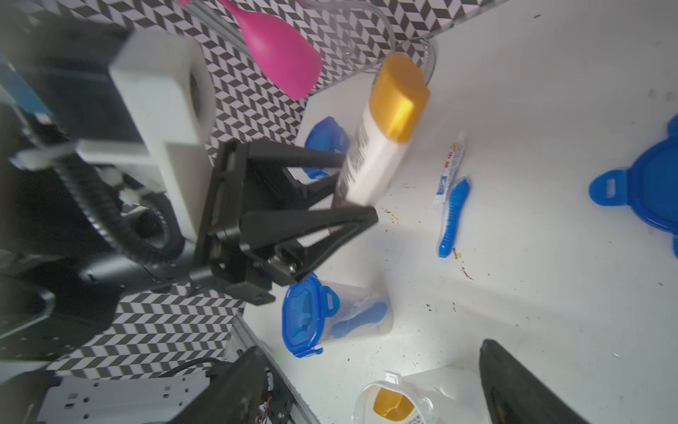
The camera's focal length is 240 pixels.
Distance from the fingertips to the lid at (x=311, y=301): 18.5cm.
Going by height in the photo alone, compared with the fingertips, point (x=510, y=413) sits lower.
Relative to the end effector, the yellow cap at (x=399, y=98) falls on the right.
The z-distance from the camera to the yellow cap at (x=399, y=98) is 9.9cm.
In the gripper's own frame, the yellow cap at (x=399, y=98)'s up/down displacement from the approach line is 8.7cm up.
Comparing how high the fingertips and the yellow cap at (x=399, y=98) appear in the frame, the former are lower.
